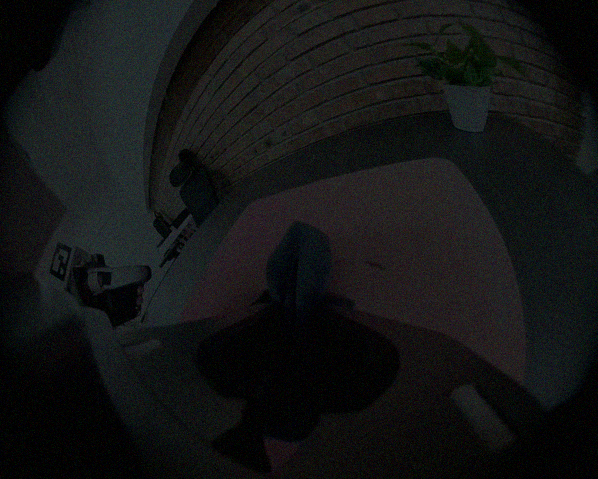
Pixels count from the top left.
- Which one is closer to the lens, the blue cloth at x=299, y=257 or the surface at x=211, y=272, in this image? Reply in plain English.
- That would be the blue cloth at x=299, y=257.
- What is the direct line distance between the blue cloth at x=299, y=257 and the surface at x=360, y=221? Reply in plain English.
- The distance is about 9.0 centimetres.
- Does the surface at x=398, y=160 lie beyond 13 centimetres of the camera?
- Yes
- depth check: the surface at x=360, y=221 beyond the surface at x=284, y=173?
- No
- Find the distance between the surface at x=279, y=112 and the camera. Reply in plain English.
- Close to 42.4 centimetres.
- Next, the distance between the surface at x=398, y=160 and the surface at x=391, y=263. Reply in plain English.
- 19.0 centimetres
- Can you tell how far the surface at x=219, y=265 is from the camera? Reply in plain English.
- 25.7 centimetres or so.
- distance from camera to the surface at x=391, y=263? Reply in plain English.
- The depth is 11.0 centimetres.
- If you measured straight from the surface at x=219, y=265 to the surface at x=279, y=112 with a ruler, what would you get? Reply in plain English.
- Best guess: 54.8 centimetres.
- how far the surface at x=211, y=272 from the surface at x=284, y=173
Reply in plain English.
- Around 33.7 centimetres, point to point.
